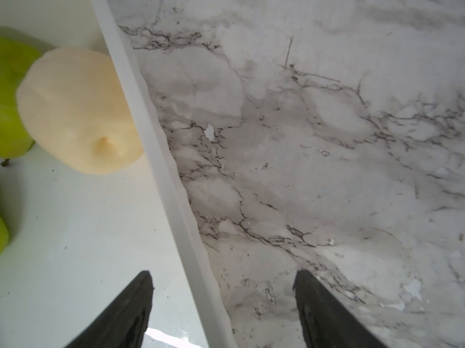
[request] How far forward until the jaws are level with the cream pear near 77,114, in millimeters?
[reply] around 44 millimeters
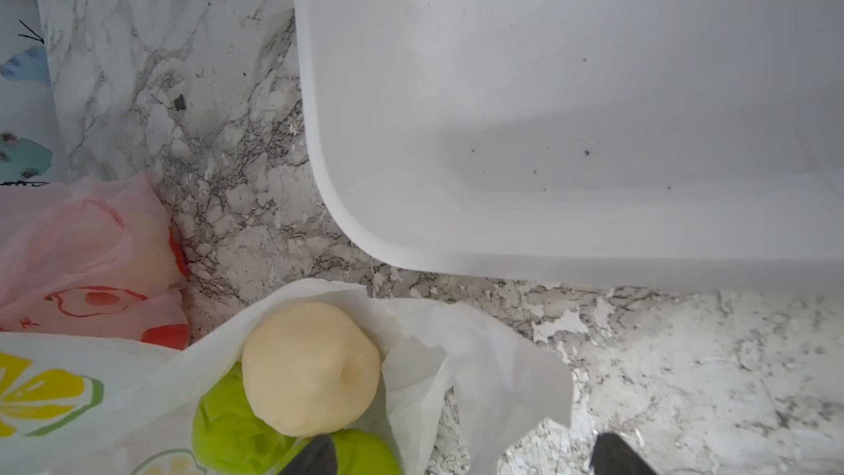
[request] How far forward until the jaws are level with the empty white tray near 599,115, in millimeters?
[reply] around 100 millimeters
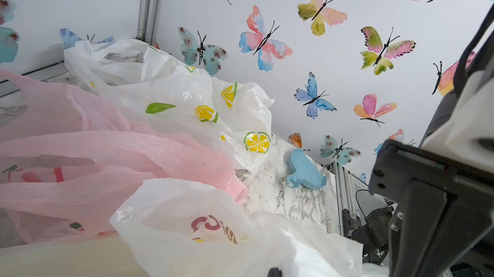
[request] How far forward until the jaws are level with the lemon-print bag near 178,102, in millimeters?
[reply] around 341 millimeters
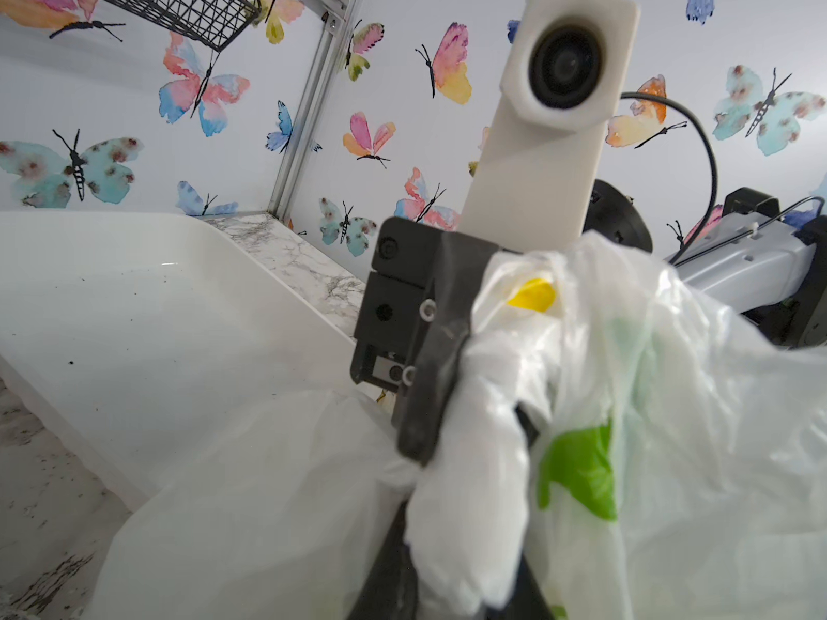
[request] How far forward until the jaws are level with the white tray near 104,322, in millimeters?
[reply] around 254 millimeters
